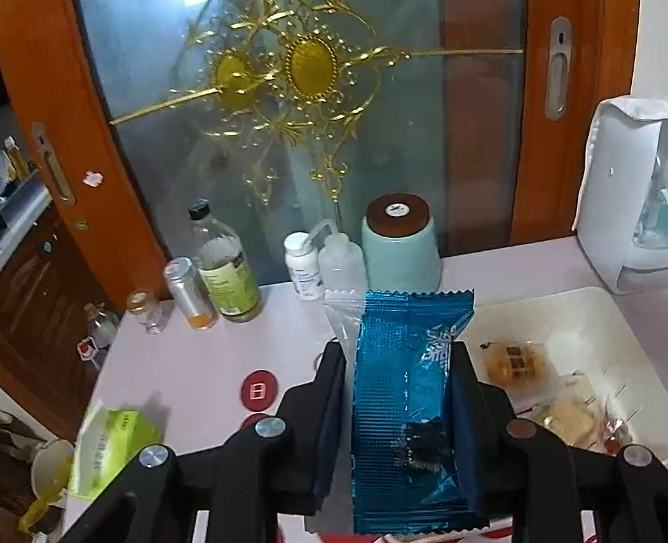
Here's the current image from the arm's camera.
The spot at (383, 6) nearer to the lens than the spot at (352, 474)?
No
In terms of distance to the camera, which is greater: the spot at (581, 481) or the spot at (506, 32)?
The spot at (506, 32)
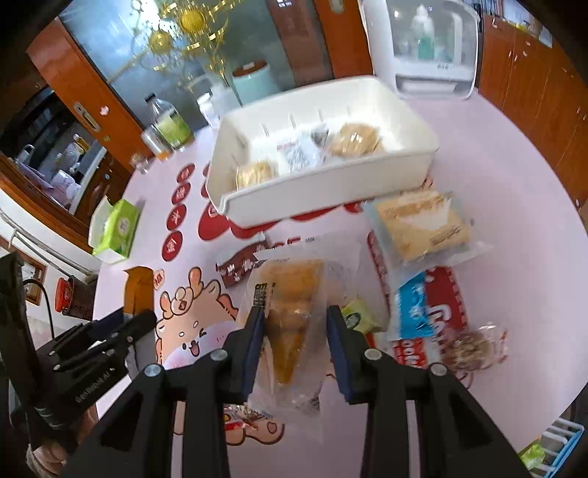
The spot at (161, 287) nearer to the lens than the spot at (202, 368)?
No
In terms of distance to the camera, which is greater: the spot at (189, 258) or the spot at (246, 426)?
The spot at (189, 258)
